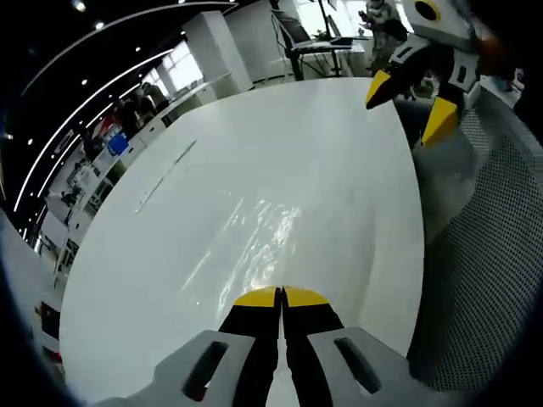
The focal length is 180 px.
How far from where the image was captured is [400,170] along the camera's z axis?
0.720 feet

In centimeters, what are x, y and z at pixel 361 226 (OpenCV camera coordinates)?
(9.8, 2.6, 19.0)

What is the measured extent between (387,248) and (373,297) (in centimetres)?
5.6

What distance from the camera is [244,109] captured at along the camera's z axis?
1.887 ft

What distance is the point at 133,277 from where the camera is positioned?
24.6cm

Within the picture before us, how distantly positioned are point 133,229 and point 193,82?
220.48 inches

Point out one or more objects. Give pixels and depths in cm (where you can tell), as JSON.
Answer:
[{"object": "white table", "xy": [280, 153], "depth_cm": 32.8}, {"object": "clear resealable bag", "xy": [254, 246]}]

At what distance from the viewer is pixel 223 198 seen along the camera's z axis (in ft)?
0.970

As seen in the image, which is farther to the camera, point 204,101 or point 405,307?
point 204,101

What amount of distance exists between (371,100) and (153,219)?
449 mm

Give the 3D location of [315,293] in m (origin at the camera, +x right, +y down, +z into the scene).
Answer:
(0.022, 0.051, 0.091)

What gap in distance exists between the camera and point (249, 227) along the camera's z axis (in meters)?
0.241

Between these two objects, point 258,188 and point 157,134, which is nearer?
point 258,188

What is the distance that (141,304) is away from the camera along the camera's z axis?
0.204 metres

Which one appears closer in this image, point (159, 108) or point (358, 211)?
point (358, 211)

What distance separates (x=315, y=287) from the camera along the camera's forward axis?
167 millimetres

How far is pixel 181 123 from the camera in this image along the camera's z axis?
0.861m

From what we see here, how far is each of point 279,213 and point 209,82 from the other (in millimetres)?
4032
